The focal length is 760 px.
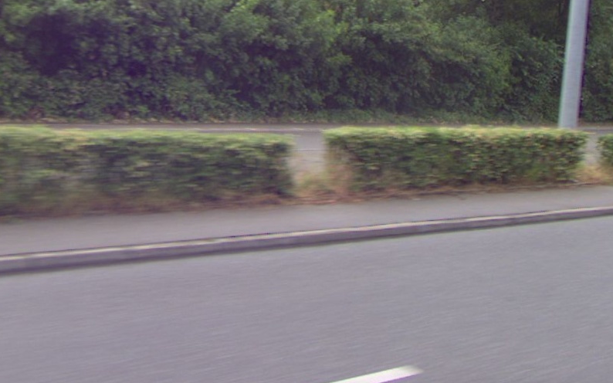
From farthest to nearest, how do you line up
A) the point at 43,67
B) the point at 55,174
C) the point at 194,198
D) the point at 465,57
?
1. the point at 465,57
2. the point at 43,67
3. the point at 194,198
4. the point at 55,174

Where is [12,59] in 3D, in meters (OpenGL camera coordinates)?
(-9.70, 4.14, -23.82)

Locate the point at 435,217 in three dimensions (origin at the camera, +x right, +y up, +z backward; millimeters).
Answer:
(1533, -287, -10123)

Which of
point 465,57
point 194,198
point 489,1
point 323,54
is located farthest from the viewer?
point 489,1

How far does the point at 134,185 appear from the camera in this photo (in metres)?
8.88

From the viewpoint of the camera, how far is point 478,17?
4203 cm

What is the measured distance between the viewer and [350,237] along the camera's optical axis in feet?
29.1

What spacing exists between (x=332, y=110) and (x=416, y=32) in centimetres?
530

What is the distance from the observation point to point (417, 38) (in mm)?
37322

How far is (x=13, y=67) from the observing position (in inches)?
940

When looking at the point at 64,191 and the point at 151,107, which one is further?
the point at 151,107

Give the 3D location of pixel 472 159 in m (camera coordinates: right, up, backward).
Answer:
(2.63, 0.54, -13.40)

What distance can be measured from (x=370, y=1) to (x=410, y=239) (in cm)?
2795

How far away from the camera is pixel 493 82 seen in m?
45.1

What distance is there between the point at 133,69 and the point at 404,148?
17527mm

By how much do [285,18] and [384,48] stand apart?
22.4 ft

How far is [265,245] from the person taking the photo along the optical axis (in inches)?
319

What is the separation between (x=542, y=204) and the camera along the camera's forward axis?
12.1 meters

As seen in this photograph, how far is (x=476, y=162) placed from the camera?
1349 cm

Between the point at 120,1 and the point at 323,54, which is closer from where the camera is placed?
the point at 120,1

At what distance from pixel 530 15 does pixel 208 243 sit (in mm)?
47940

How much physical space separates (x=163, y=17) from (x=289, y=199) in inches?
743

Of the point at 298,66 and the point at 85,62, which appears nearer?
the point at 85,62
